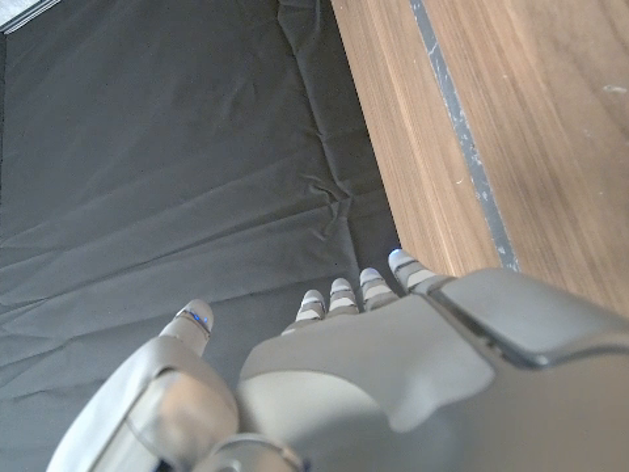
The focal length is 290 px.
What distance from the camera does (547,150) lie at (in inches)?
6.71

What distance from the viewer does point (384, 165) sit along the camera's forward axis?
1.557 ft

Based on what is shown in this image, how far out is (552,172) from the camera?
0.560 feet

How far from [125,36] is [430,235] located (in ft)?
2.58

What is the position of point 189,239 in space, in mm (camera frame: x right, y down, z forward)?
(-235, 6, 515)

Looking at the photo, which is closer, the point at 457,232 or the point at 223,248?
the point at 457,232

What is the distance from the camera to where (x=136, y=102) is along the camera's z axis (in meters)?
0.60

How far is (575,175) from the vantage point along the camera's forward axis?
0.519 feet

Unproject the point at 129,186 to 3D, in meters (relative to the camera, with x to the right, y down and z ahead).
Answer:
(-0.384, -0.094, 0.553)

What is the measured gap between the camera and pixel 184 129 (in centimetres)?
56.9

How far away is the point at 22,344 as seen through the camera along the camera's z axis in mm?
495

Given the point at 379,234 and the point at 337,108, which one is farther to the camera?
the point at 337,108

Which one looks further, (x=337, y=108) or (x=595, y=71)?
(x=337, y=108)

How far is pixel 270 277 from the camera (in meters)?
0.49

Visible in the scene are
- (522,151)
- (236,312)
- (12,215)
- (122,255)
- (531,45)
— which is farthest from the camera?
(12,215)

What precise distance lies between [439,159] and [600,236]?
0.15 meters

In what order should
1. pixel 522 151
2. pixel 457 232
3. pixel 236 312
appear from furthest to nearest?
pixel 236 312 > pixel 457 232 > pixel 522 151

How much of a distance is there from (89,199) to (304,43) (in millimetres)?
532

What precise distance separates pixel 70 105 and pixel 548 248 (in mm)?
890

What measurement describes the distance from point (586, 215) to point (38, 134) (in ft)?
3.09

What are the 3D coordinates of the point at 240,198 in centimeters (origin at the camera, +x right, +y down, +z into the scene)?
(-13.8, -6.3, 52.2)

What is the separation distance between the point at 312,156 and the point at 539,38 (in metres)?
0.39

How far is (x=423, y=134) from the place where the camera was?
31.2 cm
